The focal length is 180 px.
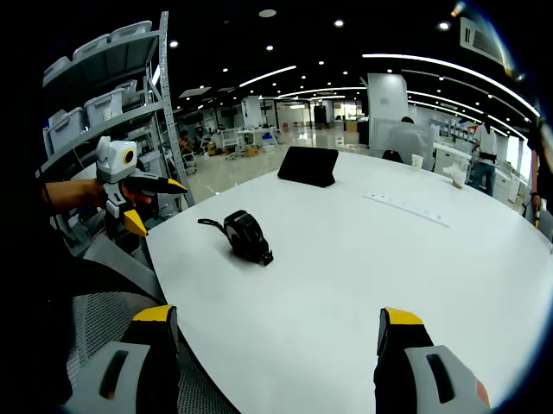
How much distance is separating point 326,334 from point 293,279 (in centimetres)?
11.4

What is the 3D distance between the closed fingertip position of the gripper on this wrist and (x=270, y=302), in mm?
158

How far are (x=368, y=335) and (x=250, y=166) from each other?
344.5cm

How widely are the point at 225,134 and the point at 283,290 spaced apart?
15.866 ft

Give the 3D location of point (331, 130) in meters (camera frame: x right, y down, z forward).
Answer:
(1.577, -2.678, 4.918)

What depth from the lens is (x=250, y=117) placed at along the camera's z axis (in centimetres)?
503.0

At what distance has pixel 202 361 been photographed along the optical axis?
0.582 feet

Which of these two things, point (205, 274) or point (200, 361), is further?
point (205, 274)

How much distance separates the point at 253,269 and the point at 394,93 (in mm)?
5729

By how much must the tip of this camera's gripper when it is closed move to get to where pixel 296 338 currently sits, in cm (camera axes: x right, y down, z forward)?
(2.0, 10.0, 8.3)

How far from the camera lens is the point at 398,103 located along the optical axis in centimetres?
352.0

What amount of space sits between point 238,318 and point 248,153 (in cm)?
430.1

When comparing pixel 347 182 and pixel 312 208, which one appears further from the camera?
pixel 347 182

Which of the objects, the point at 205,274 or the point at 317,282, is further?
the point at 205,274

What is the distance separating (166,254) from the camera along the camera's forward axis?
1.265 feet

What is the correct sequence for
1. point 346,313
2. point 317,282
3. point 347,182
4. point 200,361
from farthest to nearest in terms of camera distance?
1. point 347,182
2. point 317,282
3. point 346,313
4. point 200,361

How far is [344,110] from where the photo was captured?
4.666 metres

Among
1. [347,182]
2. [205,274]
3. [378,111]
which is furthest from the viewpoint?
[378,111]

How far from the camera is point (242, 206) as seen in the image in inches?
21.90

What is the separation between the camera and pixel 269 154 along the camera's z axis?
406.2 centimetres

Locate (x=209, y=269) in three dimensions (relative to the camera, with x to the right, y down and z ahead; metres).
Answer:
(-0.139, 0.101, 0.337)

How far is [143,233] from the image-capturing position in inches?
7.51

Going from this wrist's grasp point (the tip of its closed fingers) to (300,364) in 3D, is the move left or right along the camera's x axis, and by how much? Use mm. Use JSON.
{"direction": "right", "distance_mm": 22}

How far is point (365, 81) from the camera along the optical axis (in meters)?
3.783

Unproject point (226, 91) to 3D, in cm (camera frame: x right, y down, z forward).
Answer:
(-162.7, -396.5, 451.9)

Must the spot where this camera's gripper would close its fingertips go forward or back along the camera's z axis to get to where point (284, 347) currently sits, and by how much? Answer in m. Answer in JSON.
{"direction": "forward", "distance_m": 0.074}

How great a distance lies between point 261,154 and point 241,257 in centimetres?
415.8
